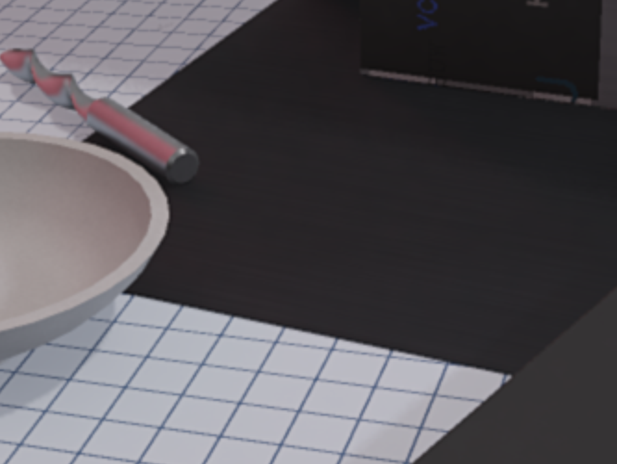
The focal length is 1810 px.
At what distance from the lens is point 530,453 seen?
0.257 metres

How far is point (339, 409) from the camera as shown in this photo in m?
0.292

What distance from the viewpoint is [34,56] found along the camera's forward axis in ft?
1.359

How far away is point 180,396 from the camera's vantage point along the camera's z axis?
297mm

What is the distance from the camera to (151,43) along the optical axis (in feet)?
1.452
